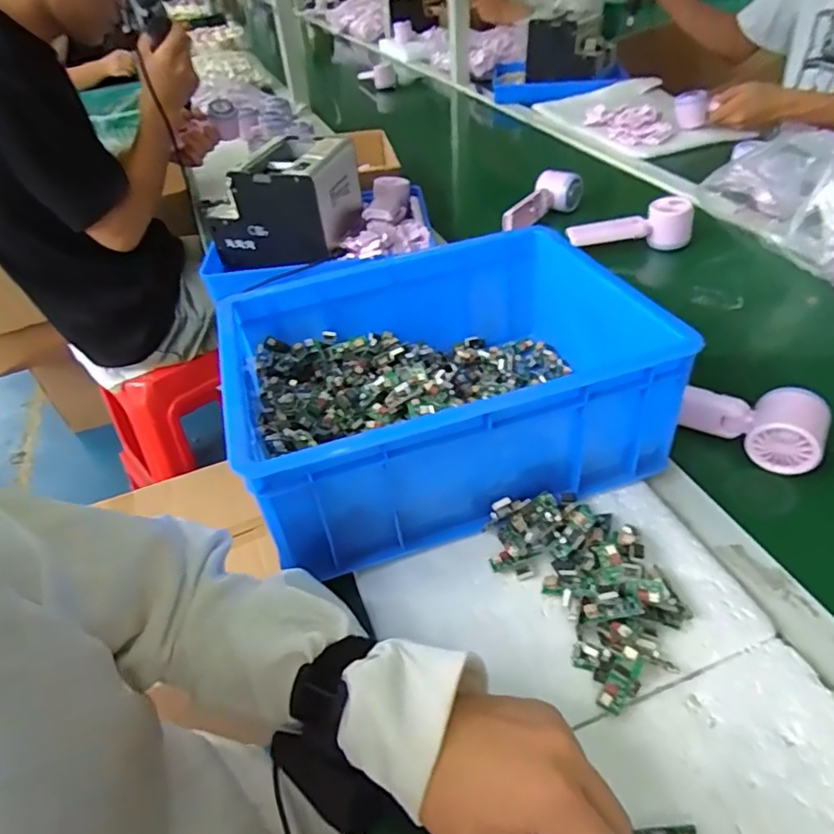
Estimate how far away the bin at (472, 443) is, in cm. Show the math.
Opposite edges: (234, 471), (692, 327)
True size ≈ 42.8 cm
Size in pixels = √((692 − 234)² + (471 − 327)²) = 480 px
Focal length ≈ 580 px
Distance from the camera = focal length × true size / size in pixels = 580 × 42.8 / 480 = 51.7 cm
